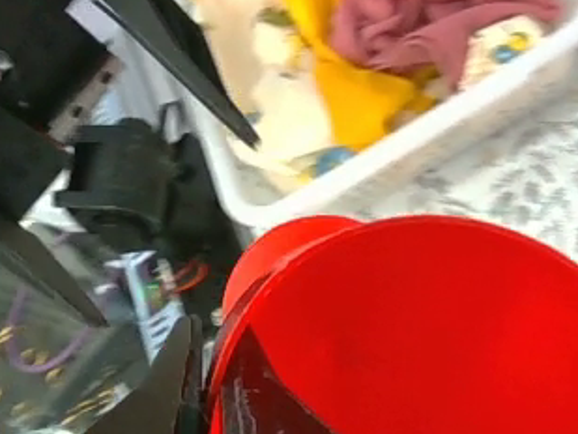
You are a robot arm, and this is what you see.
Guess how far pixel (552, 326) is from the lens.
Pixel (552, 326) sits about 6.3 inches away.

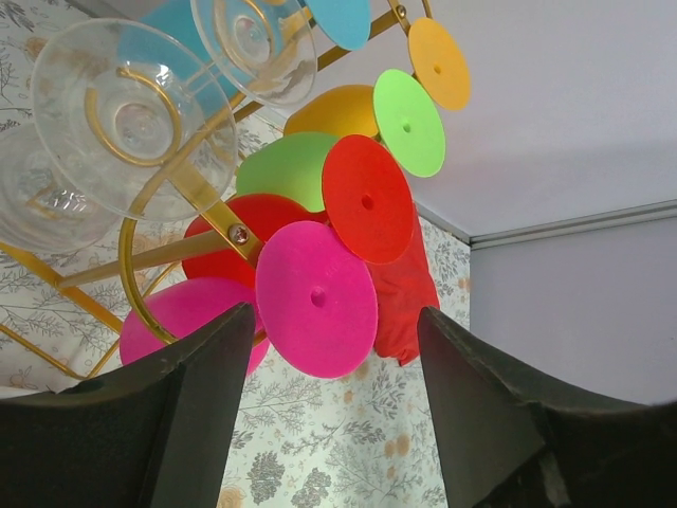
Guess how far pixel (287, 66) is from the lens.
Pixel (287, 66) sits about 7.7 inches away.

